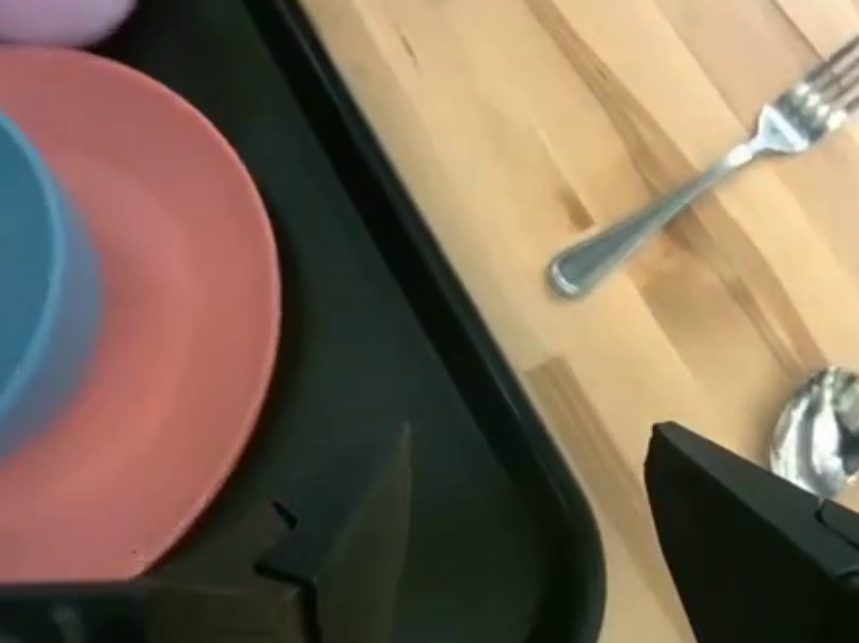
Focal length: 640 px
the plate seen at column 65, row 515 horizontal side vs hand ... left
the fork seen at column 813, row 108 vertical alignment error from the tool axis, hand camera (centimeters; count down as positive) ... -5.7
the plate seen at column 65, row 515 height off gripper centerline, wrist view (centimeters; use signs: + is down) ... +9.3
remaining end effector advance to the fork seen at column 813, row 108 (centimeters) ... 22.8
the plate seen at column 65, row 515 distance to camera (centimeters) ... 24.8
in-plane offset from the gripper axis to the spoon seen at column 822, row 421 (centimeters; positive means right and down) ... +12.6, +6.2
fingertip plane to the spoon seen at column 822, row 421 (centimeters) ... 13.4
